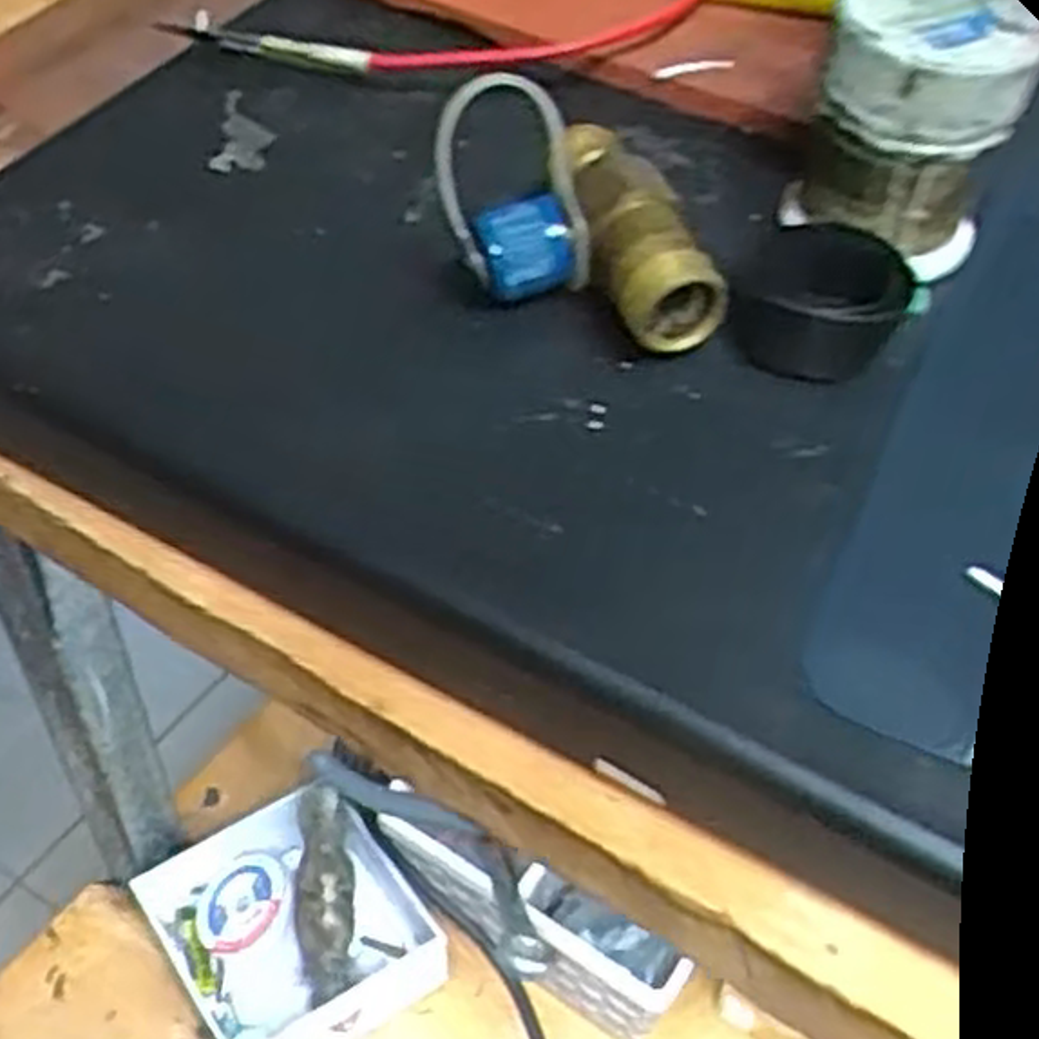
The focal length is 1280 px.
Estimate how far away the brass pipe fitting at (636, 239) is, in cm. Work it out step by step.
Edge pixels: (569, 126), (698, 347)
Real size ≈ 4.2 cm
Size in the image = √((698 - 569)² + (347 - 126)²) = 256 px
Distance from the camera = focal length × real size / size in the image = 1280 × 4.2 / 256 = 21.0 cm
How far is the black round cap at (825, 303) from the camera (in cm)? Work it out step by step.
Edge pixels: (733, 299), (914, 299)
Real size ≈ 3.0 cm
Size in the image = 914 - 733 = 181 px
Distance from the camera = focal length × real size / size in the image = 1280 × 3.0 / 181 = 21.2 cm
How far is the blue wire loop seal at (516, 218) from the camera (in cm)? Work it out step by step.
Edge pixels: (482, 74), (531, 297)
Real size ≈ 3.8 cm
Size in the image = √((531 - 482)² + (297 - 74)²) = 228 px
Distance from the camera = focal length × real size / size in the image = 1280 × 3.8 / 228 = 21.3 cm
